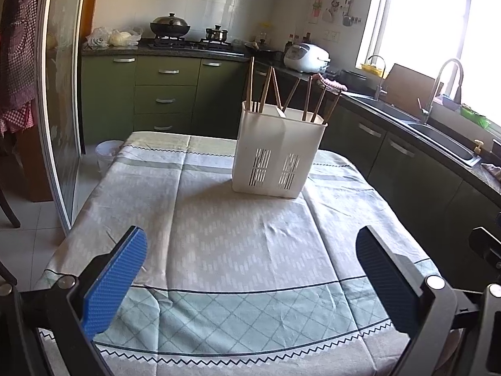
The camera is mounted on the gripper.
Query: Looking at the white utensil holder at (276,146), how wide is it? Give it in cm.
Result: Roughly 13.5 centimeters
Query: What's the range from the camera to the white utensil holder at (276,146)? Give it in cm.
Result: Roughly 42.1 centimeters
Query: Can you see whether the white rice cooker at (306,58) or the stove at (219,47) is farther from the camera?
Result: The stove
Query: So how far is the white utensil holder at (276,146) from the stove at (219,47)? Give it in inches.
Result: Roughly 70.8 inches
